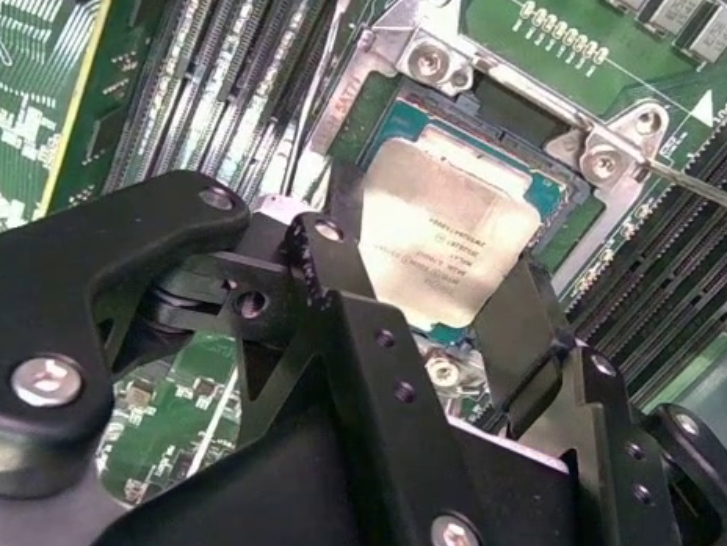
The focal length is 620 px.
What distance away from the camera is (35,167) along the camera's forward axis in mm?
158

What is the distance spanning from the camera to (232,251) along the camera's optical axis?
0.108m

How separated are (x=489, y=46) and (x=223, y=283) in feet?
0.259

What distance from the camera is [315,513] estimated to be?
66mm

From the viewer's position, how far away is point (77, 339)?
0.068 m

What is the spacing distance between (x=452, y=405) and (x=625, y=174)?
0.083 metres

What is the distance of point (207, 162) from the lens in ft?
0.498

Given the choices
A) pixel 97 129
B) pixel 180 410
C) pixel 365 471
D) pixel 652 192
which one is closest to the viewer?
pixel 365 471

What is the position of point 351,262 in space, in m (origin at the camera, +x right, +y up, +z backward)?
(-0.002, 0.002, -0.107)

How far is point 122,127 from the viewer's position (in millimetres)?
144

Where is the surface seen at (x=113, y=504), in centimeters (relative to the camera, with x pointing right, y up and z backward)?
(-2.5, -2.3, -6.3)

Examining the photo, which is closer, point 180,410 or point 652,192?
point 652,192

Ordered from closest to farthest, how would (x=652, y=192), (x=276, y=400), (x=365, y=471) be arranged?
1. (x=365, y=471)
2. (x=276, y=400)
3. (x=652, y=192)

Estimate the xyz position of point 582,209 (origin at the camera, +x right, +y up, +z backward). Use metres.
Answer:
(0.054, 0.016, -0.152)

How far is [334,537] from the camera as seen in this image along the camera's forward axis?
0.211ft

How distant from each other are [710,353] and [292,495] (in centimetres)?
14.8

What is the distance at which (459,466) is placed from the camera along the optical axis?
70mm

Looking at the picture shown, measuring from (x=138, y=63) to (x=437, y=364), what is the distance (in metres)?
0.105

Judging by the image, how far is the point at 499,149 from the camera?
0.465 feet

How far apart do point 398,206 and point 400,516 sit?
9.2 cm

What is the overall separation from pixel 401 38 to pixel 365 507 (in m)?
0.102

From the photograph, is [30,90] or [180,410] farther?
[180,410]

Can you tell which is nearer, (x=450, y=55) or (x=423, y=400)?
(x=423, y=400)
